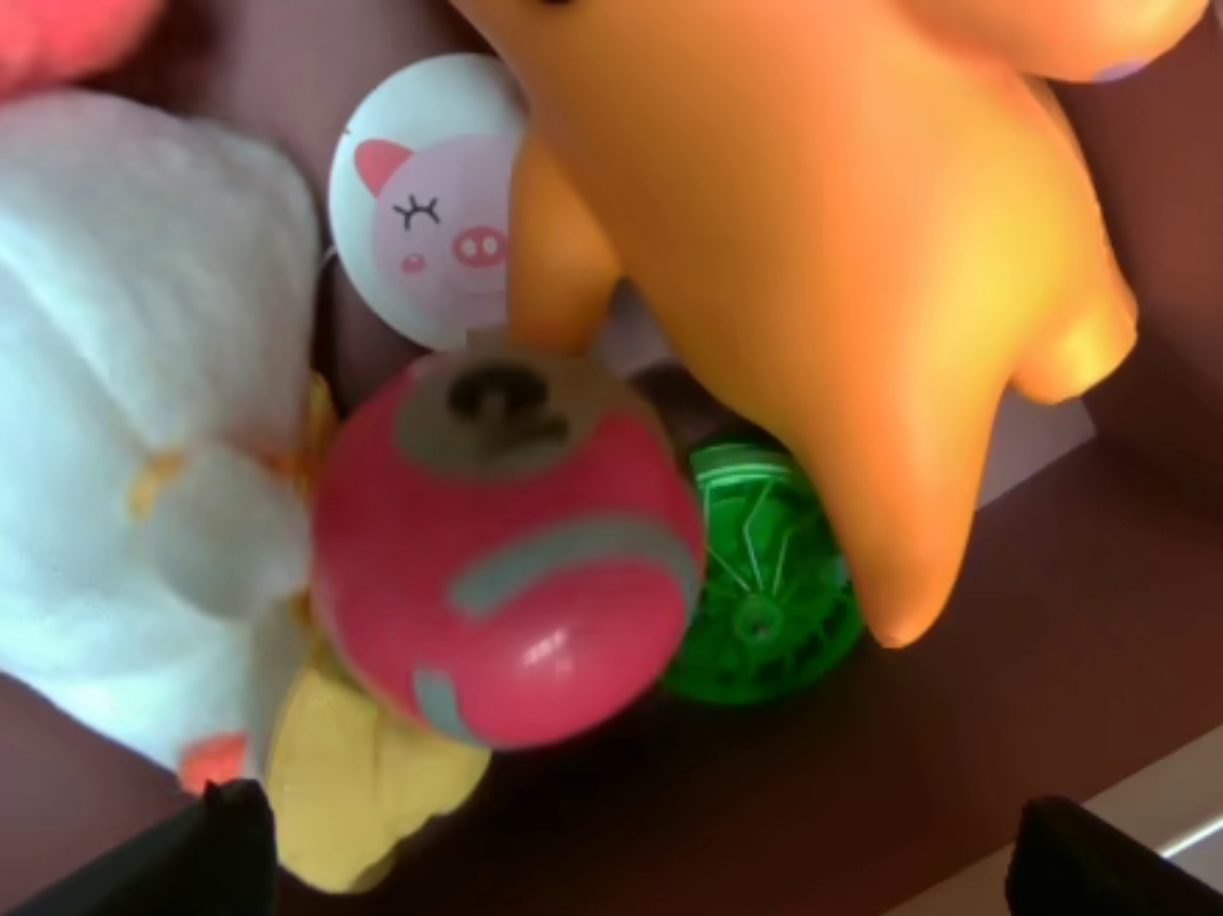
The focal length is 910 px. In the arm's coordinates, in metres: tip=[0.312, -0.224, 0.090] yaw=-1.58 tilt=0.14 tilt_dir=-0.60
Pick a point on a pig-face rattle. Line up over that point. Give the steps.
Pig-face rattle: at (512, 557)
Going straight down, the gripper lands at: (627, 692)
Offset right in the picture ≈ -0.014 m
Offset up in the picture ≈ 0.020 m
Picture right, in the arm's axes = (cos(yaw), sin(yaw)) = (cos(-1.58), sin(-1.58)) = (-0.009, -1.000)
Picture up, in the arm's axes = (-sin(yaw), cos(yaw)) = (1.000, -0.009)
Move = offset right * picture right + offset up * picture up = -0.014 * (-0.009, -1.000) + 0.020 * (1.000, -0.009) = (0.020, 0.014) m
Target = tip + move = (0.312, -0.224) + (0.020, 0.014) = (0.332, -0.210) m
Length of the move = sqrt(0.020^2 + 0.014^2) = 0.024 m
Lined up to begin with (within 0.02 m)? 0.024 >= 0.02, so no
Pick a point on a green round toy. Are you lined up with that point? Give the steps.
Green round toy: at (777, 618)
Going straight down, the gripper lands at: (627, 692)
Offset right in the picture ≈ 0.030 m
Offset up in the picture ≈ -0.013 m (measured in the arm's xy plane; from this camera angle, the point appears above the landing spot)
Picture right, in the arm's axes = (cos(yaw), sin(yaw)) = (cos(-1.58), sin(-1.58)) = (-0.009, -1.000)
Picture up, in the arm's axes = (-sin(yaw), cos(yaw)) = (1.000, -0.009)
Move = offset right * picture right + offset up * picture up = 0.030 * (-0.009, -1.000) + (-0.013) * (1.000, -0.009) = (-0.013, -0.030) m
Target = tip + move = (0.312, -0.224) + (-0.013, -0.030) = (0.299, -0.254) m
Length of the move = sqrt((-0.013)^2 + (-0.030)^2) = 0.033 m
Lined up (within 0.02 m)? 0.033 >= 0.02, so no
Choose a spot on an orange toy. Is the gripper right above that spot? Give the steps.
Orange toy: at (797, 163)
Going straight down, the gripper lands at: (627, 692)
Offset right in the picture ≈ 0.020 m
Offset up in the picture ≈ 0.066 m
Picture right, in the arm's axes = (cos(yaw), sin(yaw)) = (cos(-1.58), sin(-1.58)) = (-0.009, -1.000)
Picture up, in the arm's axes = (-sin(yaw), cos(yaw)) = (1.000, -0.009)
Move = offset right * picture right + offset up * picture up = 0.020 * (-0.009, -1.000) + 0.066 * (1.000, -0.009) = (0.066, -0.021) m
Target = tip + move = (0.312, -0.224) + (0.066, -0.021) = (0.378, -0.245) m
Length of the move = sqrt(0.066^2 + (-0.021)^2) = 0.069 m
Lined up (within 0.02 m)? 0.069 >= 0.02, so no
